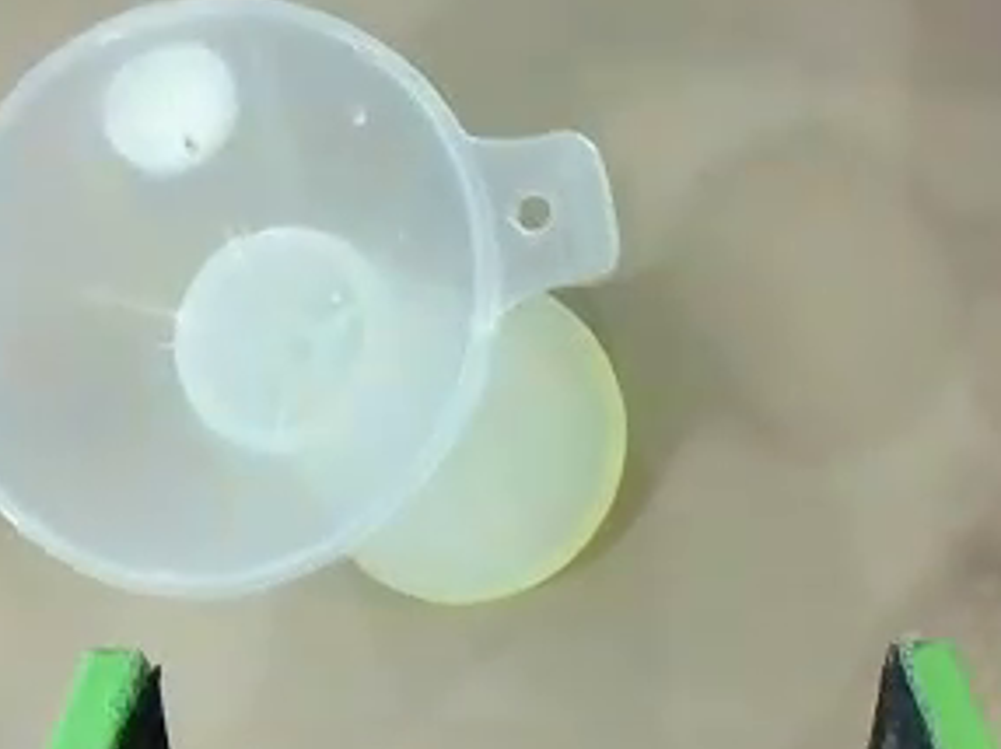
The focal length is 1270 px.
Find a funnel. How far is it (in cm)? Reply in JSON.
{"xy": [250, 344], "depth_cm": 25.3}
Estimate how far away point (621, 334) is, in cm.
40.7
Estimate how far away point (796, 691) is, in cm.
37.1
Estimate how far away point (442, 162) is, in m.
0.21
